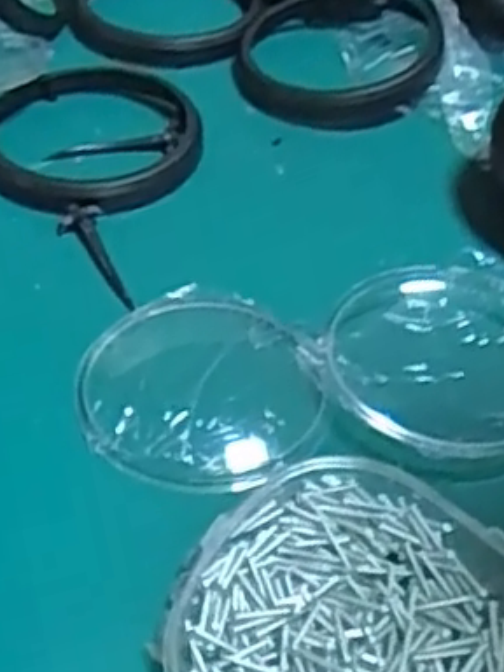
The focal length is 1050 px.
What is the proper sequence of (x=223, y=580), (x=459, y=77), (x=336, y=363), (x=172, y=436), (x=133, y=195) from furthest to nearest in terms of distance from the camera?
(x=459, y=77)
(x=133, y=195)
(x=336, y=363)
(x=172, y=436)
(x=223, y=580)

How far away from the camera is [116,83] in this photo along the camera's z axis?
0.71 metres

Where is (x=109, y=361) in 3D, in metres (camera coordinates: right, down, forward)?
(-0.074, 0.013, 0.539)

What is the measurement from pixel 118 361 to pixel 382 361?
0.14m

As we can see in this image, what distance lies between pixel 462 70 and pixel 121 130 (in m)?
0.23

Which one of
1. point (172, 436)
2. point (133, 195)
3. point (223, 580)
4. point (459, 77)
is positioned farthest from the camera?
point (459, 77)

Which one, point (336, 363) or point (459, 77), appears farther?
point (459, 77)

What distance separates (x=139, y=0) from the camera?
829 mm

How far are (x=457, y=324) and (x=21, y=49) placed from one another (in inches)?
15.14

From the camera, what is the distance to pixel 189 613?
1.330 ft

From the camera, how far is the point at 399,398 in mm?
523

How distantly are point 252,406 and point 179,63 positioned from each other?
335 mm

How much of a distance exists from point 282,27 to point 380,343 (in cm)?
33.1

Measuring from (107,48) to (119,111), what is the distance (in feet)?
0.26

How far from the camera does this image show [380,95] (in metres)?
0.69

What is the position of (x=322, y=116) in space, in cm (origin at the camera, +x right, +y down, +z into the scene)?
(4.5, -14.2, 68.9)

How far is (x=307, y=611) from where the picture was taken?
1.358 feet

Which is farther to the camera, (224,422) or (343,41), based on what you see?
(343,41)

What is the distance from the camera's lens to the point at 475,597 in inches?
16.55

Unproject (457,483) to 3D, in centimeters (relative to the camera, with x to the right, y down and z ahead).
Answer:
(9.3, 6.8, 47.7)

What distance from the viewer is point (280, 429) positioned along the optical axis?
48.9 cm

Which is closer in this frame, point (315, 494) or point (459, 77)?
point (315, 494)

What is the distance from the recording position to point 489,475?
0.48m
